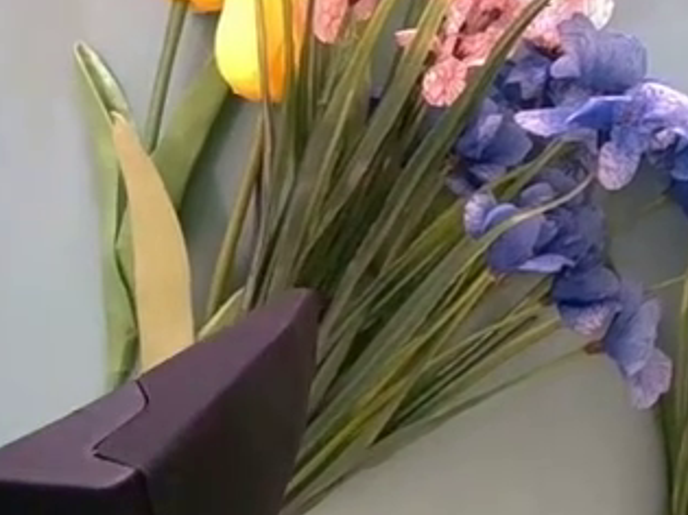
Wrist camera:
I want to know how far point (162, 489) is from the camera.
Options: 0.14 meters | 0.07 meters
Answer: 0.07 meters
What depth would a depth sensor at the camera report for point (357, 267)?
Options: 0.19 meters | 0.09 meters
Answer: 0.19 meters
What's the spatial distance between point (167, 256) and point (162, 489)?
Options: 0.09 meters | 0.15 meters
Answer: 0.15 meters
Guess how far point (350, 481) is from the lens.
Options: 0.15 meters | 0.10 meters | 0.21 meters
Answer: 0.21 meters
